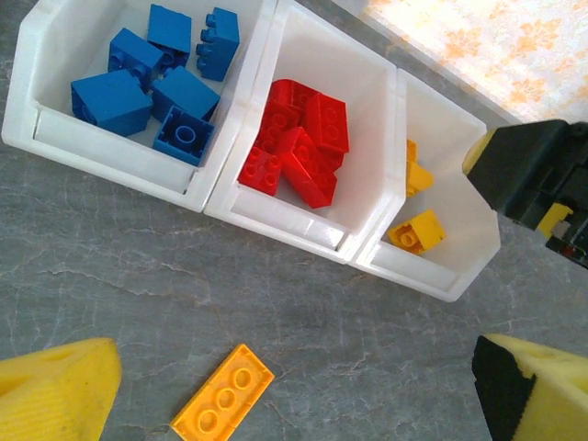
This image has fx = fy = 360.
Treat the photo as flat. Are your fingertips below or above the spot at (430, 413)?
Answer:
Above.
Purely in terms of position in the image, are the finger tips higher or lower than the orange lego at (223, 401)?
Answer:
Higher.
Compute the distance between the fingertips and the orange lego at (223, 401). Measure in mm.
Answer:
160 millimetres.
